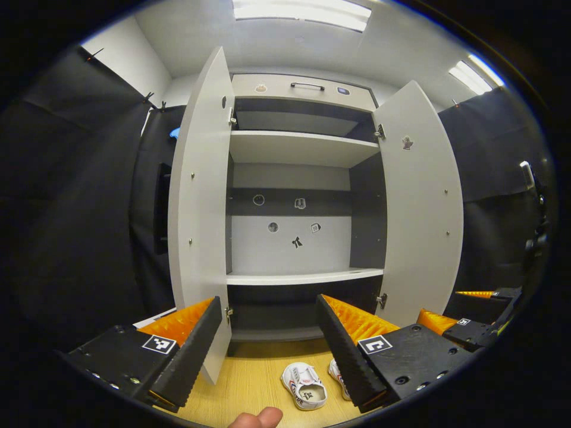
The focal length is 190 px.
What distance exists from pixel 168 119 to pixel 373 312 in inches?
67.52

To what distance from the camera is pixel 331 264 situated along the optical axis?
802 millimetres

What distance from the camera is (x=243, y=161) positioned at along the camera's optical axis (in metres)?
0.769

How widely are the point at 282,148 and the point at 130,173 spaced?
0.915 m

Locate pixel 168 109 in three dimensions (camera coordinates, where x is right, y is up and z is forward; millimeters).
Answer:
(-871, 908, 1025)

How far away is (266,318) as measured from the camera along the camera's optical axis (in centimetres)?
58.9

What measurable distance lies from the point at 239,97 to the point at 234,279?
706 mm

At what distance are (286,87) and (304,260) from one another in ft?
2.695

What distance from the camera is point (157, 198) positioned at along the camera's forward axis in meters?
0.227

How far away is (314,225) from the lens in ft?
2.610

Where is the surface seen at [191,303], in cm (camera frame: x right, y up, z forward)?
(-13.6, -14.9, 22.4)

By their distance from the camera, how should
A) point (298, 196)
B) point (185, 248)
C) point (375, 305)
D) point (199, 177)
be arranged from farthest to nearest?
point (298, 196)
point (375, 305)
point (199, 177)
point (185, 248)

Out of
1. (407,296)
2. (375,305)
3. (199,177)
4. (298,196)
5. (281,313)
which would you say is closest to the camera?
(199,177)

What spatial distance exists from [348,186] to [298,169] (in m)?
0.244

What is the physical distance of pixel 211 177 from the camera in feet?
1.188

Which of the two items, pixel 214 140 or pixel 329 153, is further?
pixel 329 153

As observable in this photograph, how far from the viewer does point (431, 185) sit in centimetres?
37.8

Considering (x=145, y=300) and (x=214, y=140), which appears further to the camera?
(x=145, y=300)

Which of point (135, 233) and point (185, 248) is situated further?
point (135, 233)

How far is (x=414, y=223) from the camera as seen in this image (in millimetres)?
442

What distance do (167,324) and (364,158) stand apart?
2.652ft

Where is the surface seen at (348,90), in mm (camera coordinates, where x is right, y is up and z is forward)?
(290, 627, 644)

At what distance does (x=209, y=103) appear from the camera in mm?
284
